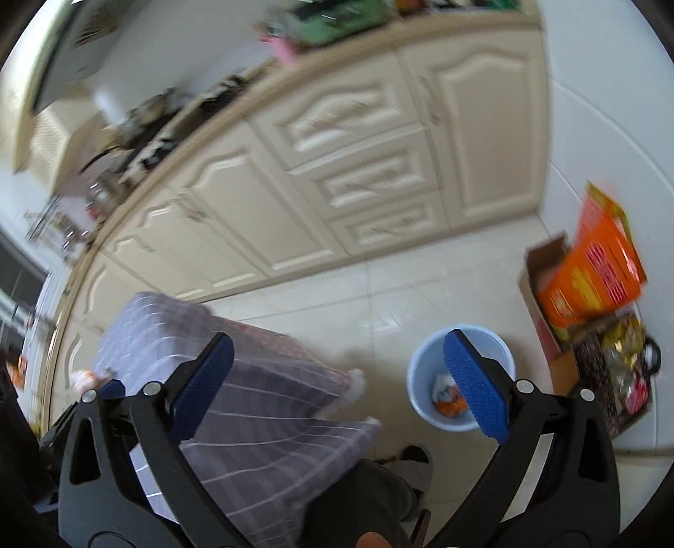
Operator: Please tell me whether the spot at pixel (x=418, y=219) or the spot at pixel (x=352, y=81) is farther from the camera.
Robot: spot at pixel (x=418, y=219)
Operator: Is the spot at pixel (x=200, y=325) nearer to the point the photo was taken from than the spot at pixel (x=248, y=247)? (yes/no)
Robot: yes
Operator: How much more distant than the spot at pixel (x=496, y=387) is the spot at pixel (x=136, y=283)? Use cm. Leave out the unit.
Robot: 113.6
Operator: What depth would a depth sensor at the camera report for the spot at pixel (x=133, y=201)? Use cm. Leave out the unit.
Robot: 77.1
Operator: how far is it the spot at pixel (x=136, y=283) to the spot at pixel (x=352, y=81)
Use cm. Leave out the unit.
Robot: 153.1
